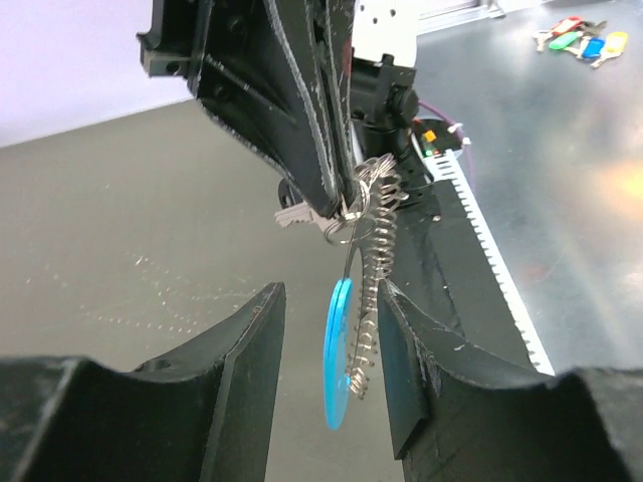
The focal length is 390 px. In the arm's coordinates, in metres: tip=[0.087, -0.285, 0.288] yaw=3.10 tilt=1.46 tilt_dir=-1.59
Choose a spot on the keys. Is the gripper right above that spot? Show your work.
Keys: pixel (290, 214)
Spot straight below the gripper: (388, 419)
Error right in the image ≈ -0.021 m
Error up in the image ≈ 0.047 m
Image right, in the arm's axes = (cos(yaw), sin(yaw)) = (cos(3.10), sin(3.10)) = (-0.999, 0.042)
Image up, in the arm's axes = (-sin(yaw), cos(yaw)) = (-0.042, -0.999)
Move = error right × image right + error up × image up = -0.021 × (-0.999, 0.042) + 0.047 × (-0.042, -0.999) = (0.019, -0.048) m
New position = tip + move = (0.087, -0.285) + (0.019, -0.048) = (0.106, -0.333) m
Distance to move = √(0.019² + (-0.048)²) = 0.052 m
Lined up (within 0.02 m)? 0.052 ≥ 0.02, so no
